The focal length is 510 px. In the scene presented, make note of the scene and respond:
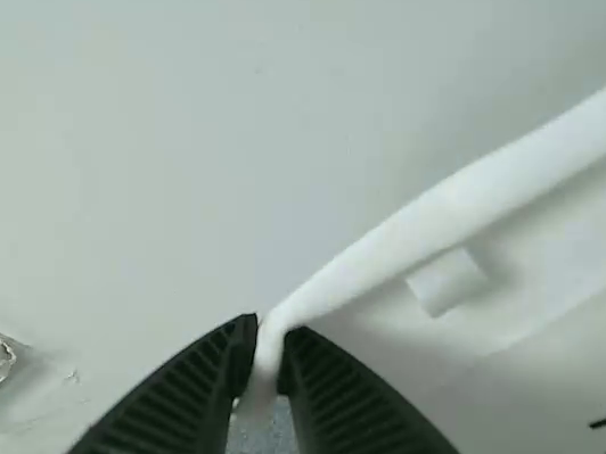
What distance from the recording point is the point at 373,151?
0.473 metres

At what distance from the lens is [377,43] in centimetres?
42.6

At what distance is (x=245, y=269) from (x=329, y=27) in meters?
0.232

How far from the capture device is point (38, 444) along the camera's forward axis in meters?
0.549

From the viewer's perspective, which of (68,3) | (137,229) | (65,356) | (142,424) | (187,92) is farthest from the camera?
(65,356)

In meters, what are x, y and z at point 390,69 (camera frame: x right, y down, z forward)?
(0.073, -0.132, 0.440)

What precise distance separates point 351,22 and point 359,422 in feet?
1.228

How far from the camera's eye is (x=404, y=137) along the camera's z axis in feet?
1.556

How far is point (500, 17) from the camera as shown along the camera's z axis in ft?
1.456

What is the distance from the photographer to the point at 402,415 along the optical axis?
93 millimetres

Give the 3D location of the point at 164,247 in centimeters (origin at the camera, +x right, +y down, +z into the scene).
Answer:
(-12.6, 1.9, 46.6)

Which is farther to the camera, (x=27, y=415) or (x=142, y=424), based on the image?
(x=27, y=415)

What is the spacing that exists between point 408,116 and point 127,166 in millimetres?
247

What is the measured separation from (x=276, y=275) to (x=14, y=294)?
9.36 inches

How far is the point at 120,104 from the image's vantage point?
395mm

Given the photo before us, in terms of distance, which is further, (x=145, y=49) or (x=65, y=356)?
(x=65, y=356)

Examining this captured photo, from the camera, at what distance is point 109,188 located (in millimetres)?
423

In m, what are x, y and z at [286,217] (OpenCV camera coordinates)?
(-0.016, -0.009, 0.485)

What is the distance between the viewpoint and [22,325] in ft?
1.521

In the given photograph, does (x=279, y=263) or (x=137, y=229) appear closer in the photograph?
(x=137, y=229)

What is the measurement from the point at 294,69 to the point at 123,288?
25.2 cm

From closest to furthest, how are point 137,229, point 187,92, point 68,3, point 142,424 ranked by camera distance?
1. point 142,424
2. point 68,3
3. point 187,92
4. point 137,229

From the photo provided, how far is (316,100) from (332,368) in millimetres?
351
